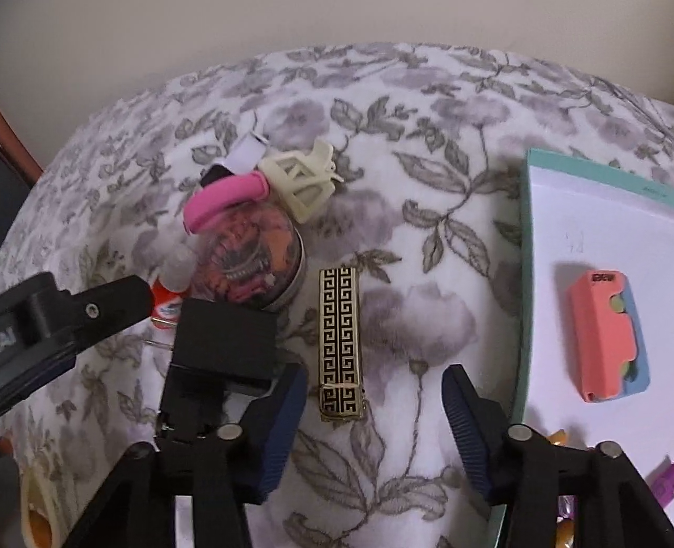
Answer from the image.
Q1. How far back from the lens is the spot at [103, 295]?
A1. 91 mm

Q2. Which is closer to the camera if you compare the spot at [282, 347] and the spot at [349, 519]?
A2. The spot at [349, 519]

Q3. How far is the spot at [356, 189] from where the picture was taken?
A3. 216 mm

